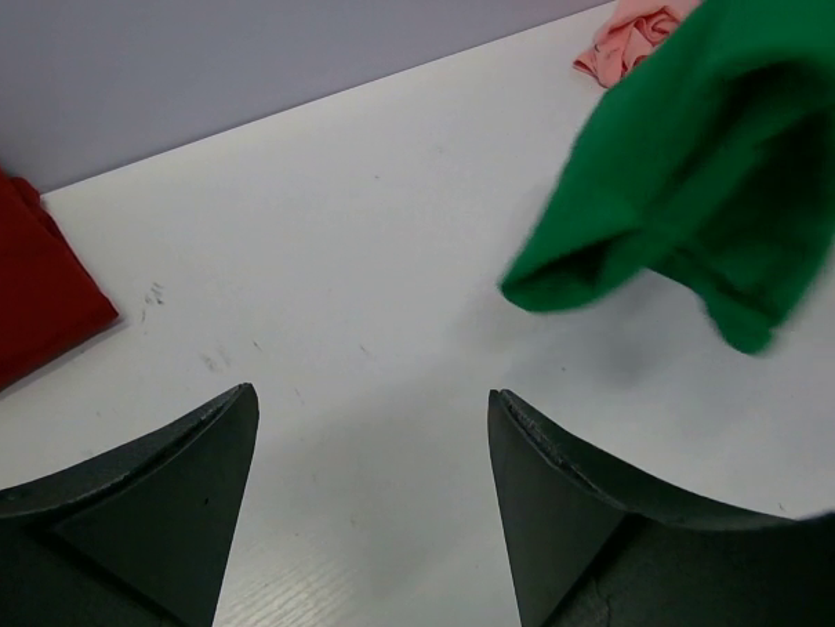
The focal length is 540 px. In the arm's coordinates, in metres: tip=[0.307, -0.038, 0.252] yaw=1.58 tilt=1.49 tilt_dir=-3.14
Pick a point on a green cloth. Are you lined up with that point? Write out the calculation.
Green cloth: pixel (699, 178)
Where the gripper would land if lowered vertically: (372, 575)
Gap right in the image ≈ 0.142 m
Gap up in the image ≈ 0.125 m
Image right, in the arm's axes = (cos(yaw), sin(yaw)) = (cos(1.58), sin(1.58)) = (-0.009, 1.000)
Image up, in the arm's axes = (-sin(yaw), cos(yaw)) = (-1.000, -0.009)
Move = gap right * image right + gap up * image up = 0.142 * (-0.009, 1.000) + 0.125 * (-1.000, -0.009) = (-0.126, 0.141) m
Goal = tip + move = (0.307, -0.038) + (-0.126, 0.141) = (0.181, 0.103) m
Distance to move = sqrt((-0.126)^2 + 0.141^2) = 0.189 m
Lined up (within 0.02 m)? 0.189 >= 0.02, so no
